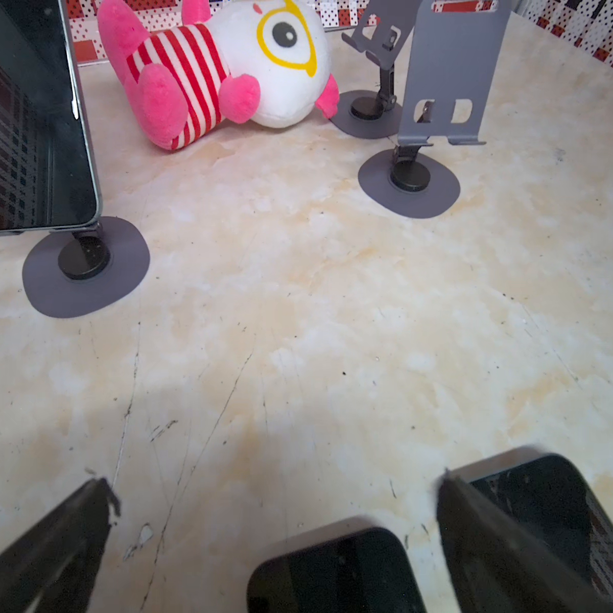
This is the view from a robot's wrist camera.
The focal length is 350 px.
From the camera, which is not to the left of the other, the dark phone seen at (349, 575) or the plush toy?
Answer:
the dark phone
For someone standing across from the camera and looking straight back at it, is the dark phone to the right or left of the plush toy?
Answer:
left
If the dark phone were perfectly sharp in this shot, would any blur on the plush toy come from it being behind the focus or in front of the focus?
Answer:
behind the focus
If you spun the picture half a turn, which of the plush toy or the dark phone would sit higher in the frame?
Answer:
the dark phone
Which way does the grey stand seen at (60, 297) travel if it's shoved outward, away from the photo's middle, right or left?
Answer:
left
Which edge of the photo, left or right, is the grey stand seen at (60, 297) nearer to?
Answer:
left
